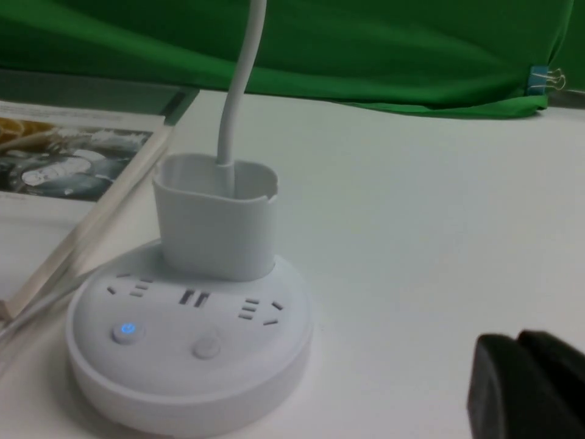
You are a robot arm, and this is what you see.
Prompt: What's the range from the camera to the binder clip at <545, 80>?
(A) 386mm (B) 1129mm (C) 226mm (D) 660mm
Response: D

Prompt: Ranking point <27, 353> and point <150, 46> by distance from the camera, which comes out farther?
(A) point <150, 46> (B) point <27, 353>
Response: A

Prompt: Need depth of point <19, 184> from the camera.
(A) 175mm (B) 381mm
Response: B

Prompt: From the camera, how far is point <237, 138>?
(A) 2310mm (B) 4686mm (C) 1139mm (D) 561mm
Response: D

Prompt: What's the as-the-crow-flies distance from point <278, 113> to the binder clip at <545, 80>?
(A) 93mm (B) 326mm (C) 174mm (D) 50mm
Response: B

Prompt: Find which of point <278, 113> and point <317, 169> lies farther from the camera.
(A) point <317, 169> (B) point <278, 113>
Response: B

